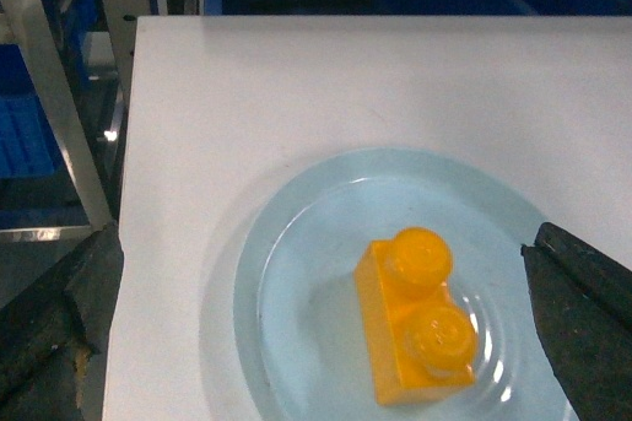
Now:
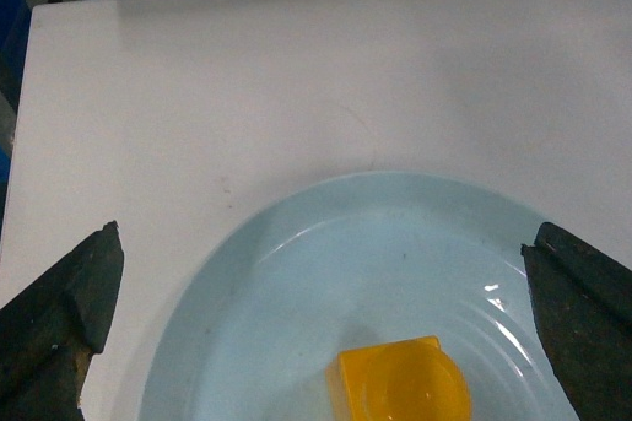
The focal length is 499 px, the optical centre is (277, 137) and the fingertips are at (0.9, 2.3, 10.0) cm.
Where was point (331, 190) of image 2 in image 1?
[360, 158]
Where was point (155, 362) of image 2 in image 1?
[241, 257]
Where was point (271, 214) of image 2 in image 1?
[318, 170]
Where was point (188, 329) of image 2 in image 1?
[261, 240]
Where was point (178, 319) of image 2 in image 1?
[256, 230]
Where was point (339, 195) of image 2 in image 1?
[365, 162]
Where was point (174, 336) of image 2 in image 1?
[253, 241]
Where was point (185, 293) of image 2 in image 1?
[261, 214]
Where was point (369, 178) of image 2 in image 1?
[387, 152]
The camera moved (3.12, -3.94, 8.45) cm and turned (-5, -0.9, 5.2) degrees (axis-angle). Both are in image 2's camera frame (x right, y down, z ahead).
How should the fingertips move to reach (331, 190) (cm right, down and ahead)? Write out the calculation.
Same point in image 1: (360, 158)
Lens distortion: small
Corrected for the turn = (360, 158) rotated by (5, 0.9, -5.2) degrees = (368, 106)
Shift in y = 106 - 190 = -84 px
Pixels from centre = 106 - 137 = -31 px
Depth = (focal length * move down - pixels from centre * move ahead) / shift = (499 * (-3.94) - (-31) * 8.45) / (-84) = (-1966.06 - (-261.95)) / (-84) = -1704.11 / (-84) = 20.3 cm
Right of the camera = (x - centre x) * depth / focal length = (331 - 277) * 20.3 / 499 = 2.2 cm
Down from the camera = (y - centre y) * depth / focal length = (190 - 137) * 20.3 / 499 = 2.2 cm
From the fingertips = (right, down, depth) - fingertips = (2.2, 2.2, 20.3) - (0.9, 2.3, 10.0) = (1.3, -0.1, 10.3) cm
Between the fingers? no
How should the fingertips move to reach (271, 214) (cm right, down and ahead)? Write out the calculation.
Same point in image 1: (318, 170)
Lens distortion: small
Corrected for the turn = (318, 170) rotated by (5, 0.9, -5.2) degrees = (327, 122)
Shift in y = 122 - 214 = -92 px
Pixels from centre = 122 - 137 = -15 px
Depth = (focal length * move down - pixels from centre * move ahead) / shift = (499 * (-3.94) - (-15) * 8.45) / (-92) = (-1966.06 - (-126.75)) / (-92) = -1839.31 / (-92) = 20.0 cm
Right of the camera = (x - centre x) * depth / focal length = (271 - 277) * 20.0 / 499 = -0.2 cm
Down from the camera = (y - centre y) * depth / focal length = (214 - 137) * 20.0 / 499 = 3.1 cm
From the fingertips = (right, down, depth) - fingertips = (-0.2, 3.1, 20.0) - (0.9, 2.3, 10.0) = (-1.1, 0.8, 10.0) cm
Between the fingers? no
